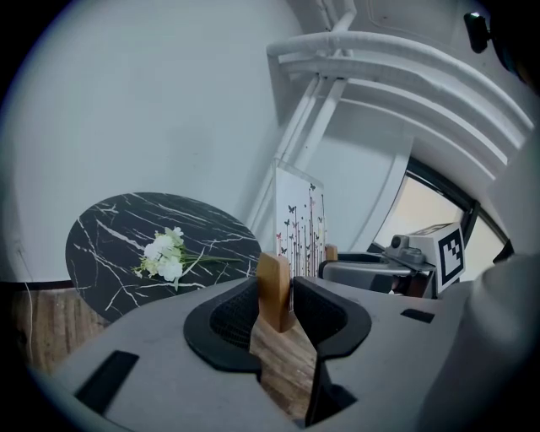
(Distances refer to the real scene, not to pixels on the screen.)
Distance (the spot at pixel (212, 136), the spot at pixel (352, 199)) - 1042 mm
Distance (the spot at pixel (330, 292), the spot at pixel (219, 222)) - 681 mm
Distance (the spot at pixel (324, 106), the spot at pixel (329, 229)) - 867 mm
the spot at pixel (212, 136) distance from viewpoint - 721 mm
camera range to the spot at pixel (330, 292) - 74 mm
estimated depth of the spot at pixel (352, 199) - 798 mm
